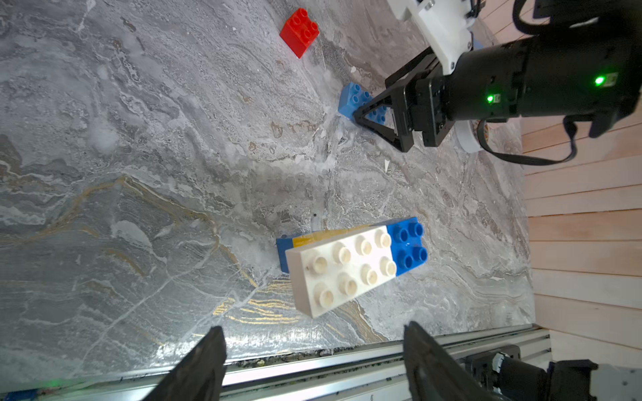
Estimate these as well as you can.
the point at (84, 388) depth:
14.5 centimeters.
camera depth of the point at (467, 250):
40.8 centimeters.
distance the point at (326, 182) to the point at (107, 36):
21.9 centimeters.
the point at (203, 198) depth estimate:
19.5 centimeters.
